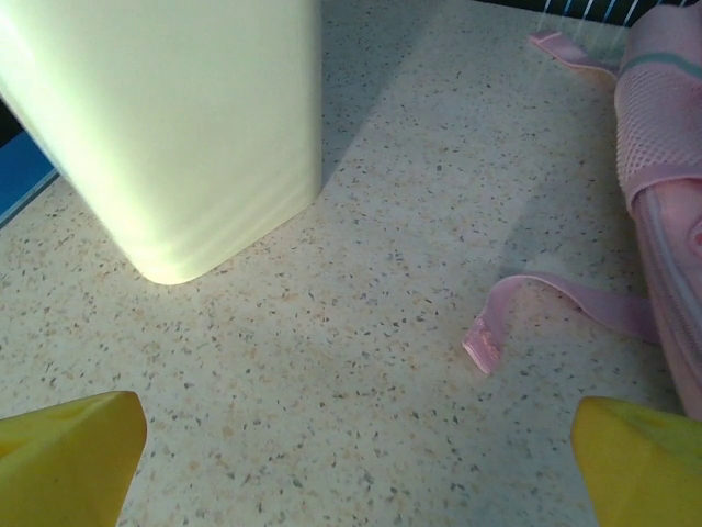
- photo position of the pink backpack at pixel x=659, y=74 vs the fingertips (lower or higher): higher
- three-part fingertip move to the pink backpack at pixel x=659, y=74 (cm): right: 17.2, up: 5.9, forward: 20.0
